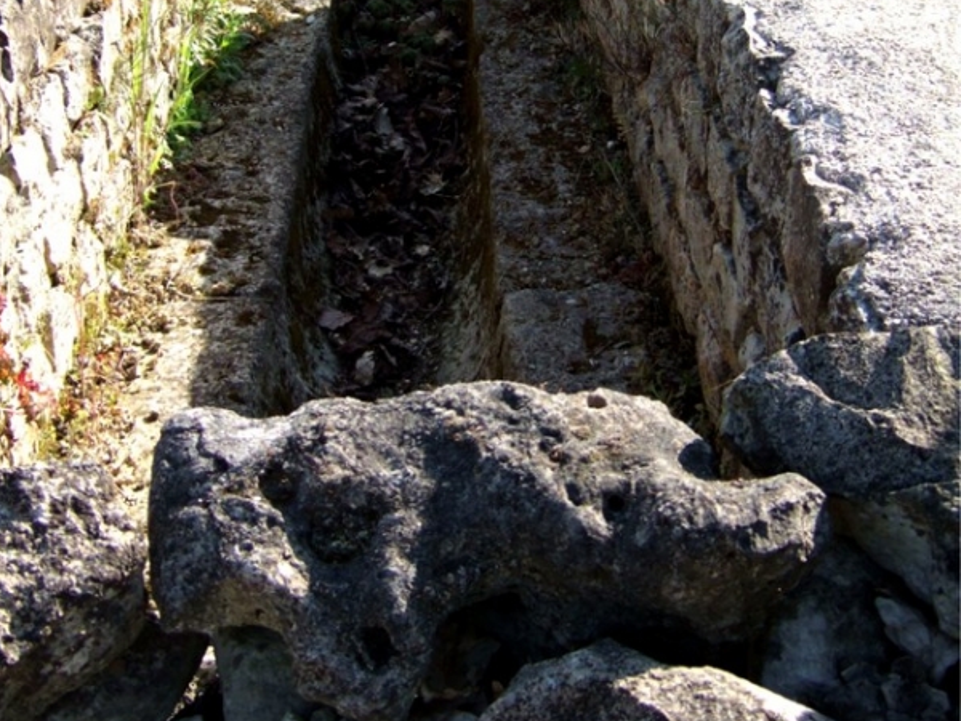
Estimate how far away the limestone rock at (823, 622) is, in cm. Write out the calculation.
Opposite edges: (834, 540), (835, 719)
Real span ~ 25.1 cm
Apparent span = sqrt((835 - 834)**2 + (719 - 540)**2) = 179 px
Focal length ~ 1480 px
Depth = focal length * real span / apparent span = 1480 * 25.1 / 179 = 207.5 cm
